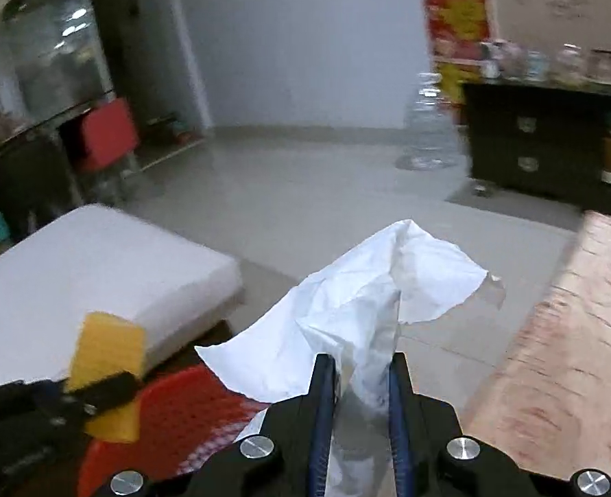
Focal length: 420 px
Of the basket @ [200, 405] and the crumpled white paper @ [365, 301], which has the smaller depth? the crumpled white paper
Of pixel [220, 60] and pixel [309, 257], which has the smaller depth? pixel [309, 257]
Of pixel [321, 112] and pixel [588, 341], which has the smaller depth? pixel [588, 341]
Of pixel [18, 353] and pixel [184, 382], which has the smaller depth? pixel [184, 382]
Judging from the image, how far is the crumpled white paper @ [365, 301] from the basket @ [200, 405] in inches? 12.0 in
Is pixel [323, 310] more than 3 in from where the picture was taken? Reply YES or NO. YES
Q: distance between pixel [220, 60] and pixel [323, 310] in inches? 136.7 in
